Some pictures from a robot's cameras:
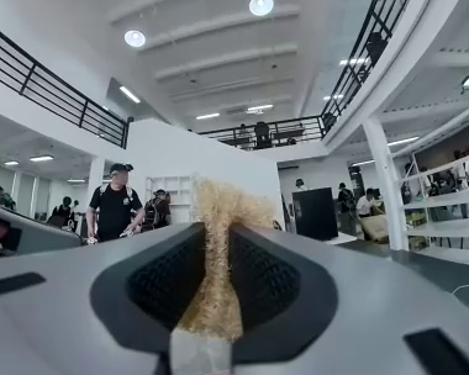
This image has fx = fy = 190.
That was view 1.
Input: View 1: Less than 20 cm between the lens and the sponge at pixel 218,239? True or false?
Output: true
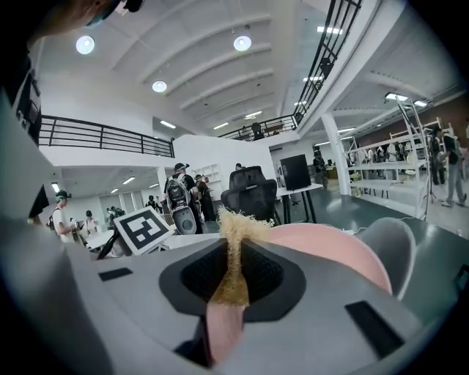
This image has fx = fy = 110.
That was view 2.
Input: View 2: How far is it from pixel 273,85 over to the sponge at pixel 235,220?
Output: distance from pixel 273,85 to the sponge at pixel 235,220 is roughly 700 cm
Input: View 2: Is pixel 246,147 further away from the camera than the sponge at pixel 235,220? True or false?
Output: true
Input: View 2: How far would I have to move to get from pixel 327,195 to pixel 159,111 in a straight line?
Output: The real-world distance between pixel 327,195 and pixel 159,111 is approximately 727 cm.
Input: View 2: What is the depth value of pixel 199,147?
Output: The camera is separated from pixel 199,147 by 394 cm.
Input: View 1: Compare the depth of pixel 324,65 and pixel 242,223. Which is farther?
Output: Between pixel 242,223 and pixel 324,65, the one that lies farther from the camera is pixel 324,65.
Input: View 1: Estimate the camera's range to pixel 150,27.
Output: The distance from the camera to pixel 150,27 is 341 cm.
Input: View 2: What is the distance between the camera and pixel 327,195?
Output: The distance between the lens and pixel 327,195 is 268 cm.
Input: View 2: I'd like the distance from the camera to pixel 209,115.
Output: The range from the camera to pixel 209,115 is 589 cm.
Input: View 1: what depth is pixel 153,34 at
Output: From where the picture was taken, pixel 153,34 is about 361 cm away.
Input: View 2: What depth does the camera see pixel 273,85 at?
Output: The distance between the lens and pixel 273,85 is 442 cm.
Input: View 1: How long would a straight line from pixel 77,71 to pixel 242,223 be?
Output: A string stretched from pixel 77,71 to pixel 242,223 would measure 518 cm.
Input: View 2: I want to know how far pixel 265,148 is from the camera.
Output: Pixel 265,148 appears at a camera distance of 348 cm.
